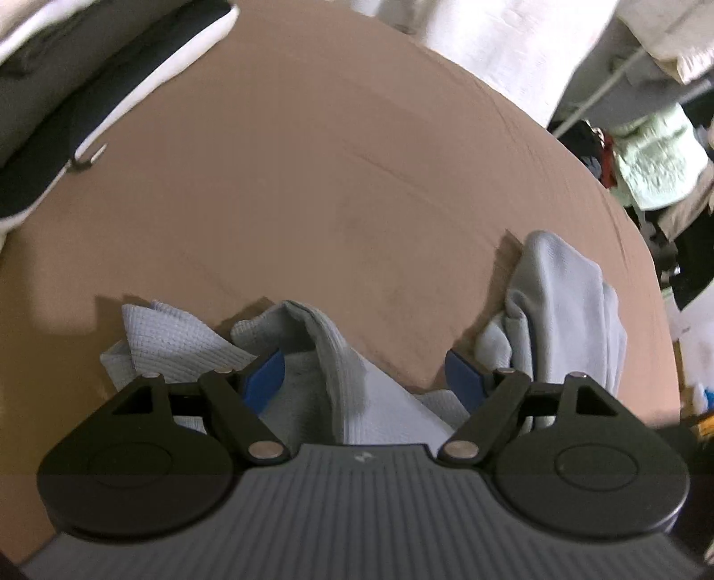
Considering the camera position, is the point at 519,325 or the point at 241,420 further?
the point at 519,325

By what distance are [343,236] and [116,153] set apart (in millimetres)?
164

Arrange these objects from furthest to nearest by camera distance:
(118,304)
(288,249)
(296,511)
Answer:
1. (288,249)
2. (118,304)
3. (296,511)

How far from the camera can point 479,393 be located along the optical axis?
110 millimetres

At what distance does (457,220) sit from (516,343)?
4.37 inches

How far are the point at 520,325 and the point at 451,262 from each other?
0.228 ft

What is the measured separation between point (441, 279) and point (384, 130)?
0.485 ft

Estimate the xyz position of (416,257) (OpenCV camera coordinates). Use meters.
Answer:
(0.038, -0.021, 0.229)

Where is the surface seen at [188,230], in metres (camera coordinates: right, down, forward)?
(-0.095, -0.032, 0.166)

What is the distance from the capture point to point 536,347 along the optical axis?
22.1 centimetres

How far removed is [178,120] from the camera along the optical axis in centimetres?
19.2

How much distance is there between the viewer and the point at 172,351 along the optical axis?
13.4cm

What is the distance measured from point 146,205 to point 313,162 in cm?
11.9

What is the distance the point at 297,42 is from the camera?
0.297m

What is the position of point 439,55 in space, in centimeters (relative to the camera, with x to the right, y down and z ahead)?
(13.8, -40.7, 47.0)

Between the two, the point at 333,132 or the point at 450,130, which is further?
the point at 450,130

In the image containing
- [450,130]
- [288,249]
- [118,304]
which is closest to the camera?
[118,304]

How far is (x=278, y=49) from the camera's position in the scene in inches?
10.87

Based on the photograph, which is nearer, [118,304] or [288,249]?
[118,304]

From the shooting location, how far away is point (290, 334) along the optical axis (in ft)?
0.548

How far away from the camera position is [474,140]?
35.1 centimetres

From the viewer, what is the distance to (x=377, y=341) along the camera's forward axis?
191 mm

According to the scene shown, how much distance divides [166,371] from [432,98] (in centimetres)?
39.4
